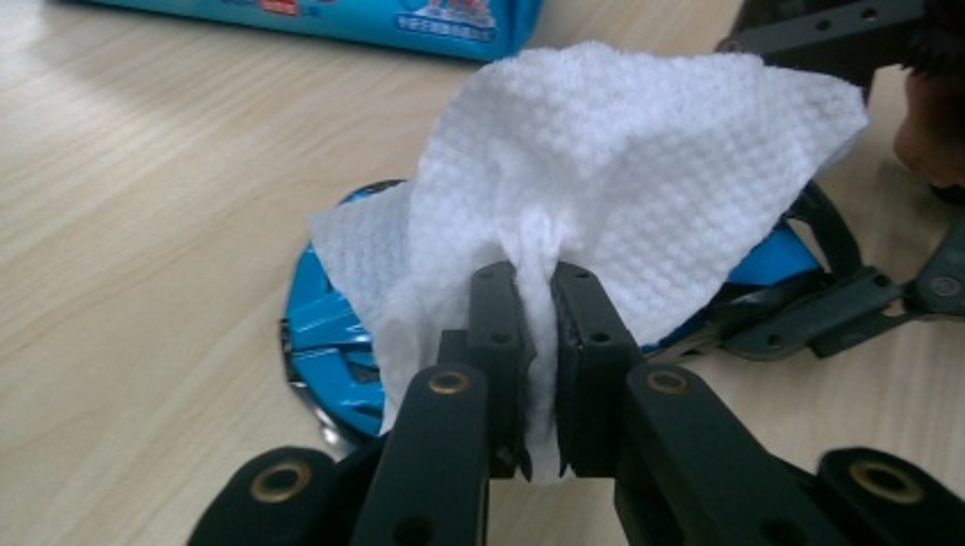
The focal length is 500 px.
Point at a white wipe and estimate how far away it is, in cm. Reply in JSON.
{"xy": [622, 164], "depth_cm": 9.1}
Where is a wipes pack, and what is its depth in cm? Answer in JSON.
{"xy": [474, 28], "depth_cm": 18.4}
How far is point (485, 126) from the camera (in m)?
0.091
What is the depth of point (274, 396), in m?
0.124
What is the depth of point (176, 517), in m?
0.108
